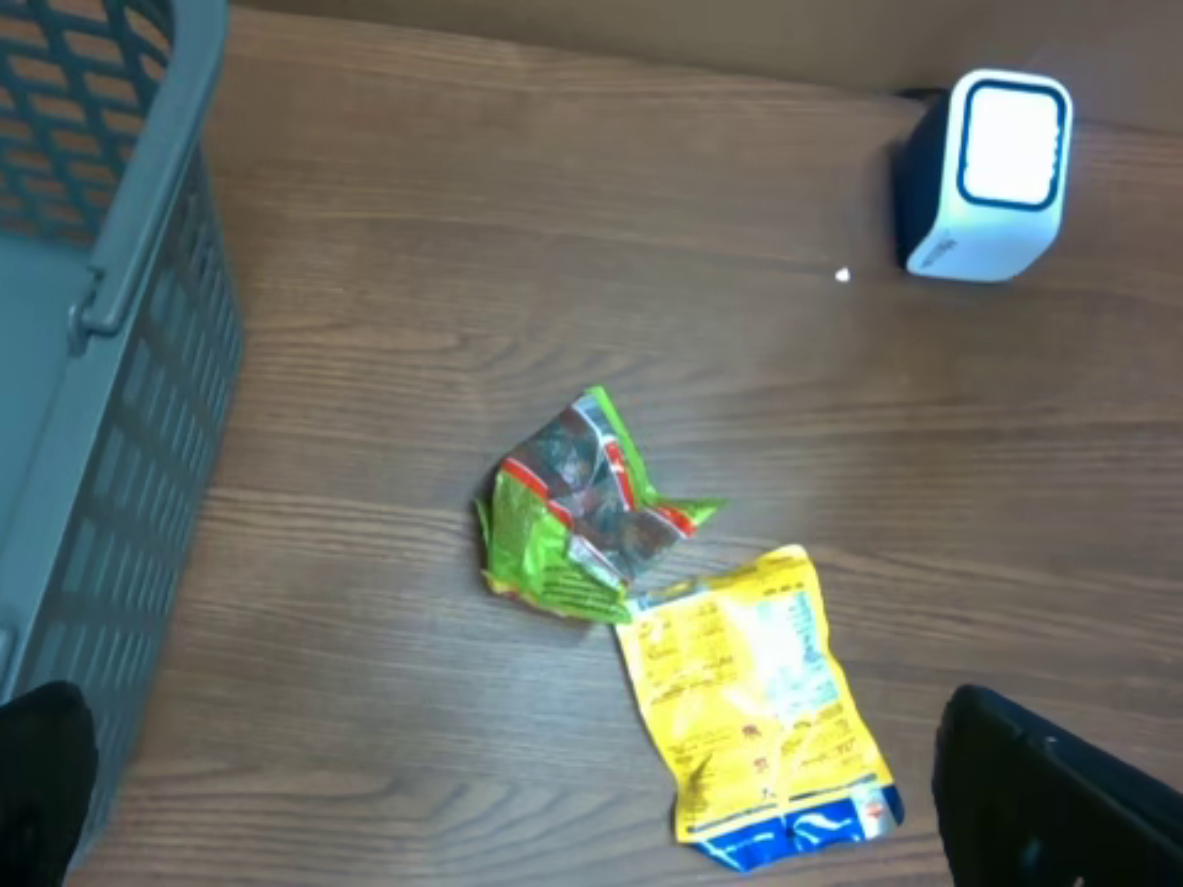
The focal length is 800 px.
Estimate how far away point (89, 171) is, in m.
0.44
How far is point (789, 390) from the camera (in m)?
0.56
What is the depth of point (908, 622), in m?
0.52
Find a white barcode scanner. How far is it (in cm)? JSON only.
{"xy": [984, 156], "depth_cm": 54.6}
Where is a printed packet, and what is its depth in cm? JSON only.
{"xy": [760, 735], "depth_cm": 47.7}
